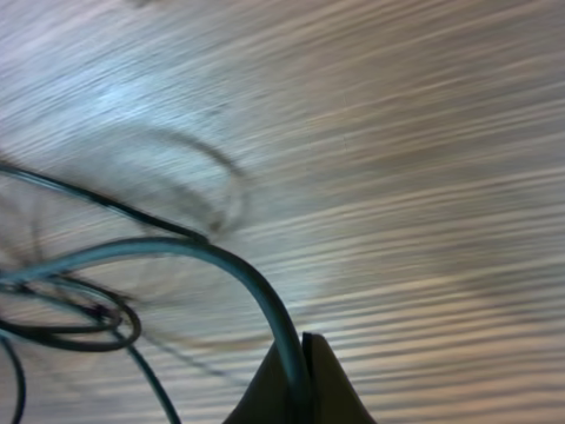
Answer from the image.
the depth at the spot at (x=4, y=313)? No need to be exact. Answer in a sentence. The distance between the lens and the spot at (x=4, y=313) is 21 cm.
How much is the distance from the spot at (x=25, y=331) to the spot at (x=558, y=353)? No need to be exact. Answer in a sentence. Taking depth into account, the spot at (x=25, y=331) and the spot at (x=558, y=353) are 25 cm apart.
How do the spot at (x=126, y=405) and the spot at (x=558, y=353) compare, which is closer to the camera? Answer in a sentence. Of the spot at (x=126, y=405) and the spot at (x=558, y=353), the one in front from the camera's view is the spot at (x=558, y=353).
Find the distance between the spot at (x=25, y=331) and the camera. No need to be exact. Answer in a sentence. The image puts the spot at (x=25, y=331) at a depth of 21 cm.
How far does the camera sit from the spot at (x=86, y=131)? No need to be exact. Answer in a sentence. The spot at (x=86, y=131) has a depth from the camera of 16 cm.
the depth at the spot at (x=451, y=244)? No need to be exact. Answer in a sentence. From the lens, the spot at (x=451, y=244) is about 13 cm away.
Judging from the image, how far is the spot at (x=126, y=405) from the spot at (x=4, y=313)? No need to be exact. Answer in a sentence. The distance of the spot at (x=126, y=405) from the spot at (x=4, y=313) is about 8 cm.
